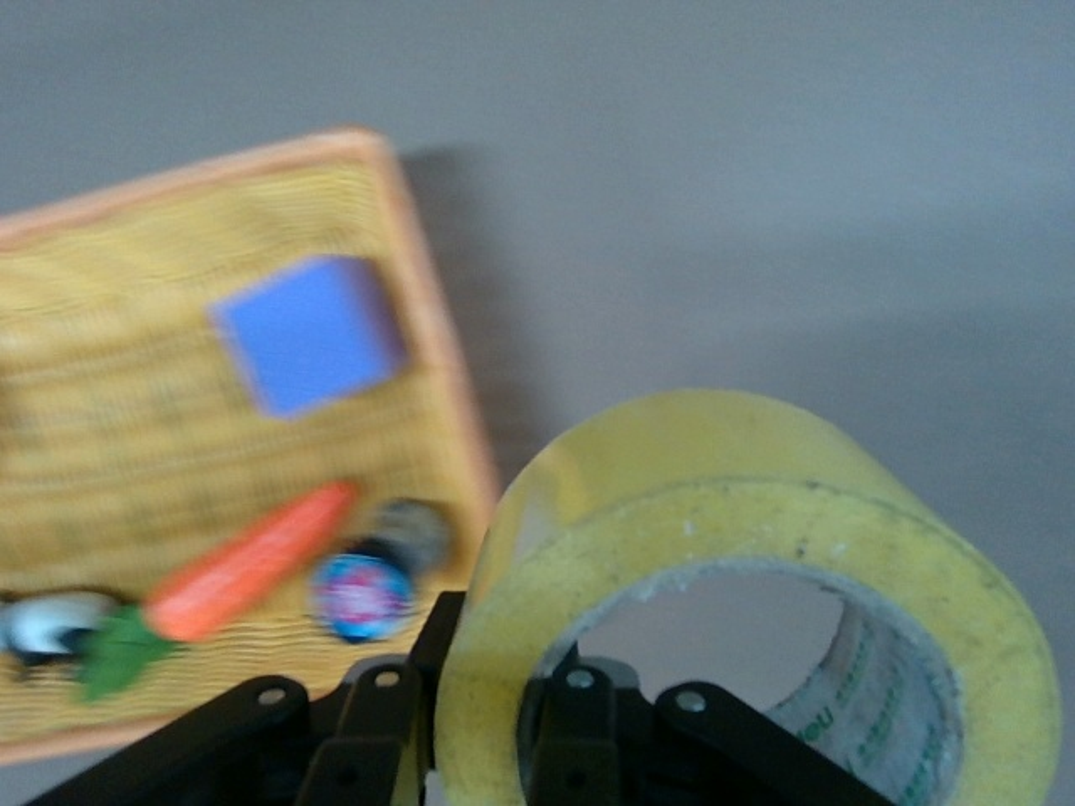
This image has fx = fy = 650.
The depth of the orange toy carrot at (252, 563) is 37.0 cm.
